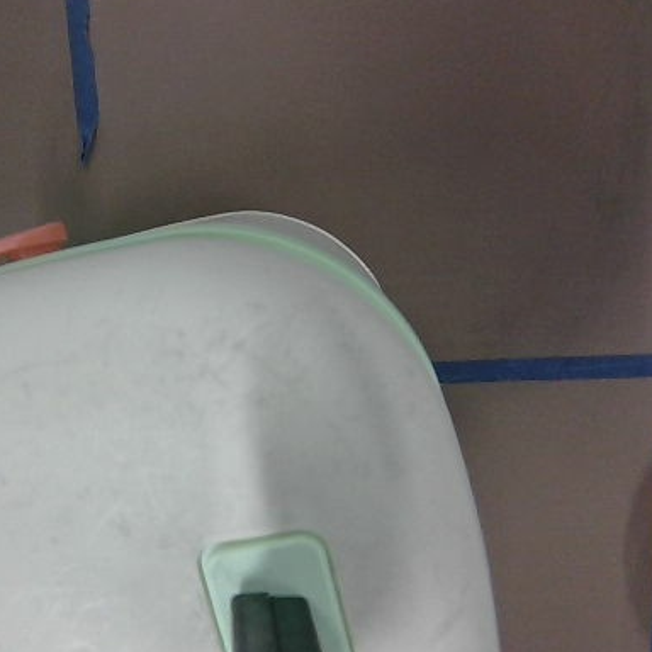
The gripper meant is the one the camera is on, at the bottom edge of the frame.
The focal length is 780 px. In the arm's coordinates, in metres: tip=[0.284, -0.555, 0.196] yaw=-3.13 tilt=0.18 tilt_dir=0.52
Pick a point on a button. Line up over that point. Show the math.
Button: pixel (320, 573)
Going straight down, the gripper lands at: (309, 411)
Gap right in the image ≈ 0.009 m
Gap up in the image ≈ 0.013 m (measured parallel to the ground, though from here the point appears below the landing spot)
Image right, in the arm's axes = (cos(yaw), sin(yaw)) = (cos(-3.13), sin(-3.13)) = (-1.000, -0.012)
Image up, in the arm's axes = (-sin(yaw), cos(yaw)) = (0.012, -1.000)
Move = gap right × image right + gap up × image up = 0.009 × (-1.000, -0.012) + 0.013 × (0.012, -1.000) = (-0.009, -0.013) m
Target = tip + move = (0.284, -0.555) + (-0.009, -0.013) = (0.275, -0.568) m
Distance to move = √((-0.009)² + (-0.013)²) = 0.016 m
Already lined up (within 0.02 m)? 0.016 < 0.02, so yes
